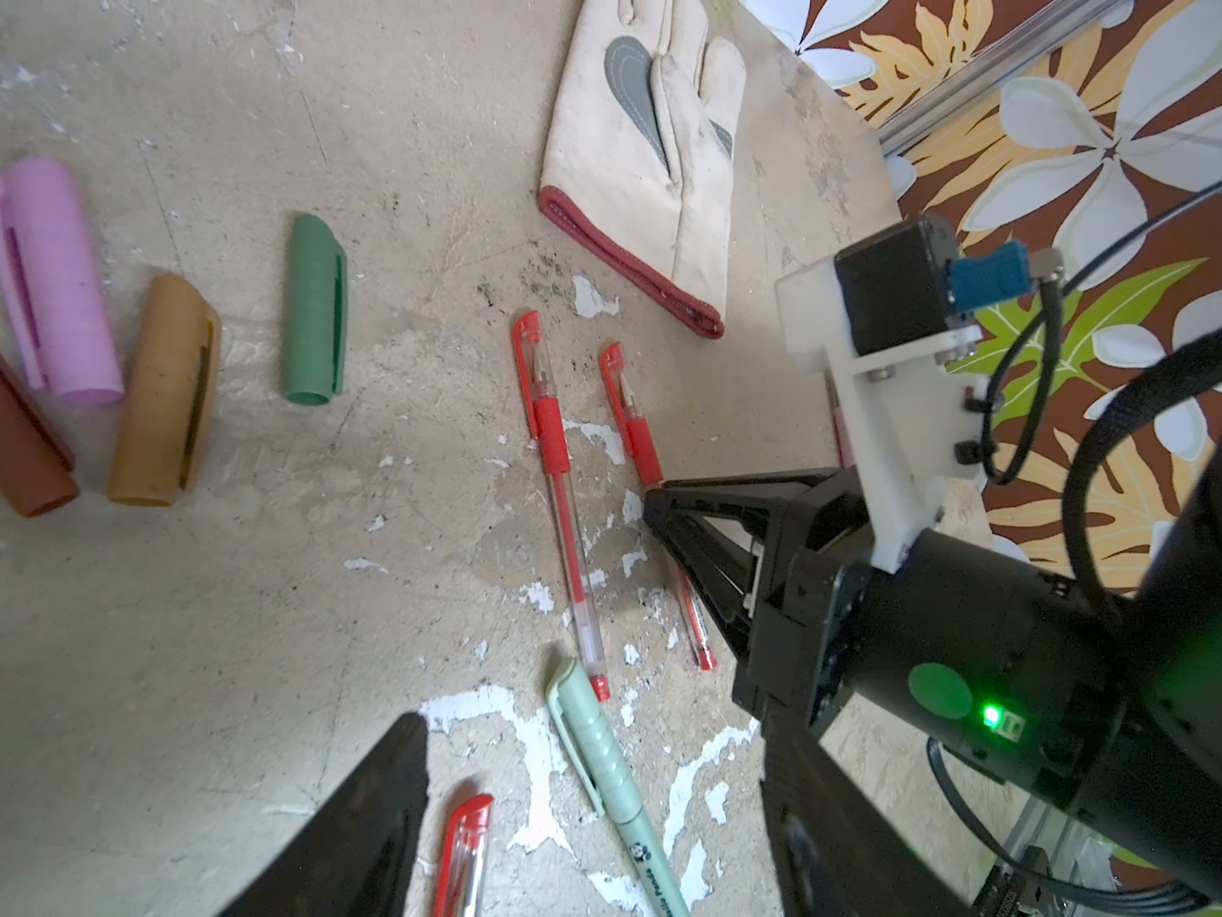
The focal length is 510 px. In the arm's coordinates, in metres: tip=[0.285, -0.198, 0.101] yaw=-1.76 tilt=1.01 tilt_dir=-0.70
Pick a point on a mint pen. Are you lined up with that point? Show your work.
Mint pen: at (609, 763)
Where the gripper would land if lowered vertically: (415, 716)
Error right in the picture: about 0.069 m
Error up in the picture: about -0.017 m
Picture right, in the arm's axes = (cos(yaw), sin(yaw)) = (cos(-1.76), sin(-1.76)) = (-0.188, -0.982)
Picture up, in the arm's axes = (-sin(yaw), cos(yaw)) = (0.982, -0.188)
Move = error right * picture right + error up * picture up = 0.069 * (-0.188, -0.982) + (-0.017) * (0.982, -0.188) = (-0.030, -0.065) m
New position = tip + move = (0.285, -0.198) + (-0.030, -0.065) = (0.255, -0.263) m
Length of the move = sqrt((-0.030)^2 + (-0.065)^2) = 0.072 m
Lined up (within 0.02 m)? 0.072 >= 0.02, so no
